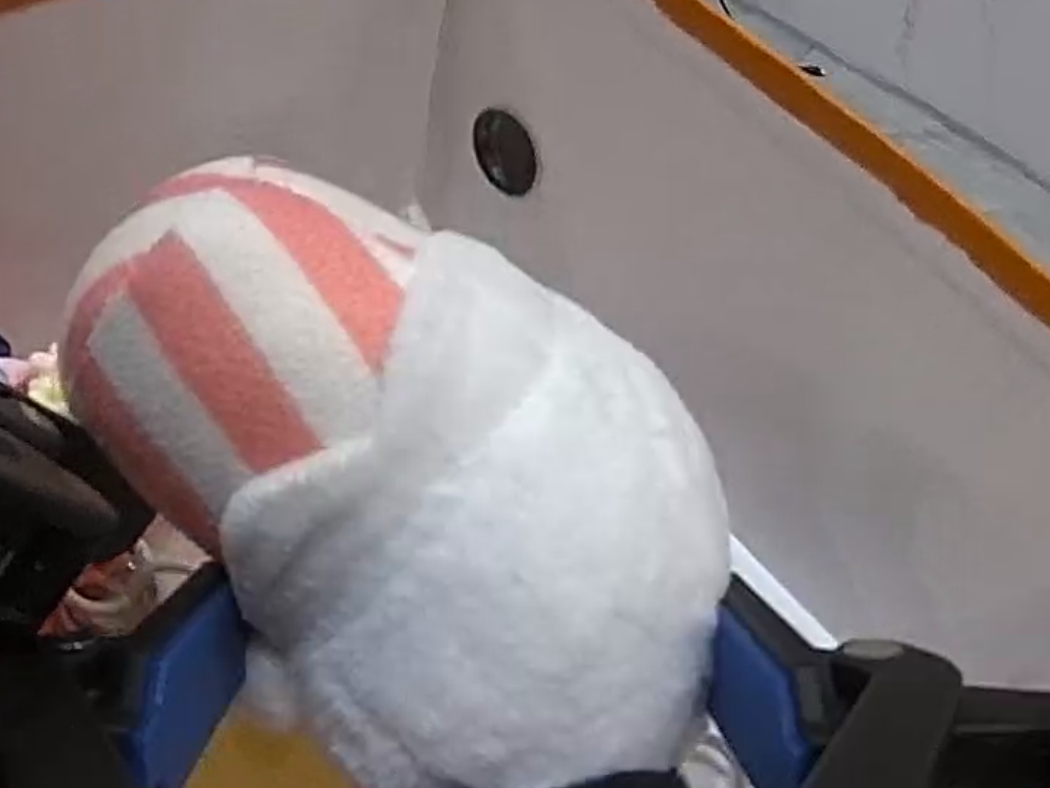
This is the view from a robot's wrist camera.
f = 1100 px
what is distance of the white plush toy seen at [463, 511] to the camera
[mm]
About 114 millimetres.

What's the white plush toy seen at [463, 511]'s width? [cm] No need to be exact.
About 5 centimetres.

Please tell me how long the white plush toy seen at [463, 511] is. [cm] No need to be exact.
About 9 centimetres.

